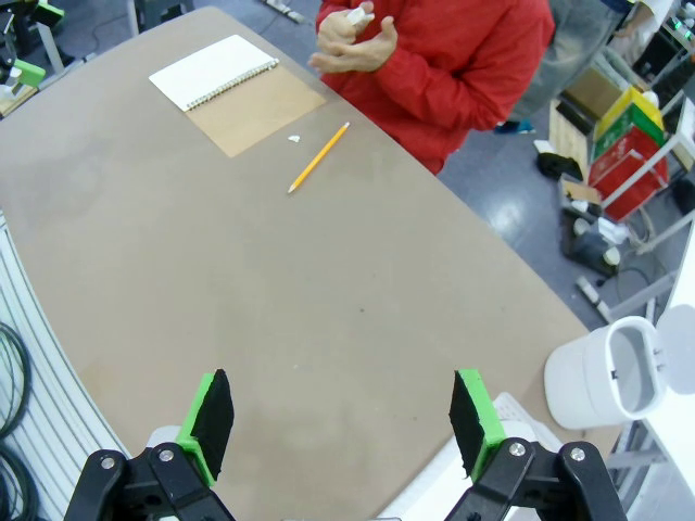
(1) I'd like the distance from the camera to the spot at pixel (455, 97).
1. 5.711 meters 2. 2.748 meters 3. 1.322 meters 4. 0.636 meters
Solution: 4
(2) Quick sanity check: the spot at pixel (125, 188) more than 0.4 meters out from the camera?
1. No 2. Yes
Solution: 2
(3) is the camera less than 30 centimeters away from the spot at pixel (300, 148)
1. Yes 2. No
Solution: 2
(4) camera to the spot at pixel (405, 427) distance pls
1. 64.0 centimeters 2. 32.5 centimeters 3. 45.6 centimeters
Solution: 3
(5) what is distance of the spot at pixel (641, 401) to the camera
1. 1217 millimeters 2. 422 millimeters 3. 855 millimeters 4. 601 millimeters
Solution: 2
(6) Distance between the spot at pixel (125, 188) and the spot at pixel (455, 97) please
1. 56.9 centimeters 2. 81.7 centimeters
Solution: 1
